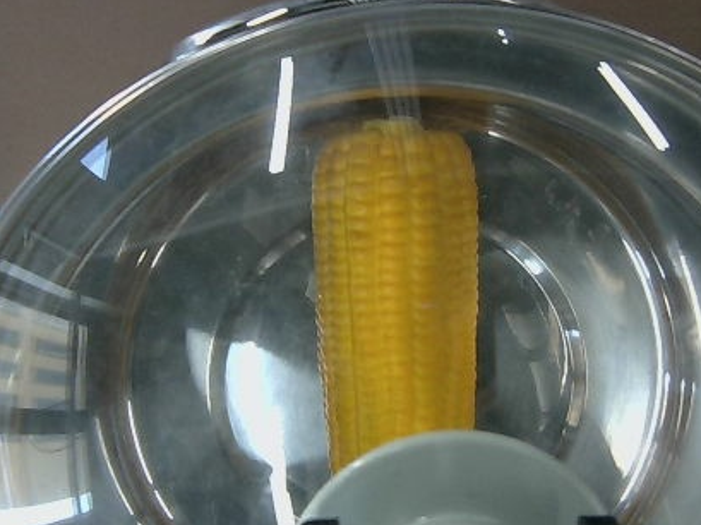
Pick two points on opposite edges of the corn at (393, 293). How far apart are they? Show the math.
Real size: about 4.8 cm
Endpoints: (318, 297), (477, 289)
Apparent size = sqrt((477 - 318)^2 + (297 - 289)^2) = 159 px
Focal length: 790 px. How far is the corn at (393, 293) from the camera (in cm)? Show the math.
Depth = focal length * real size / apparent size = 790 * 4.8 / 159 = 23.8 cm
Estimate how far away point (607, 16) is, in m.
0.31
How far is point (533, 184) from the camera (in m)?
0.26
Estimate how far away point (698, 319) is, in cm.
24.7
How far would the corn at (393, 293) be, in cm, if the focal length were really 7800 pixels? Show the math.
Depth = focal length * real size / apparent size = 7800 * 4.8 / 159 = 235.5 cm
